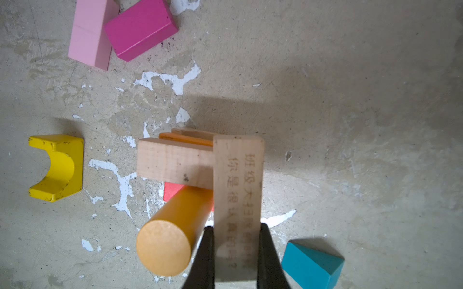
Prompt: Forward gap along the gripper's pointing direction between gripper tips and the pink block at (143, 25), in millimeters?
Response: Approximately 113 millimeters.

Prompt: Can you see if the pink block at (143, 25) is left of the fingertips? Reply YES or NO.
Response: YES.

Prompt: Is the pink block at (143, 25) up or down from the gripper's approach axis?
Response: Up.

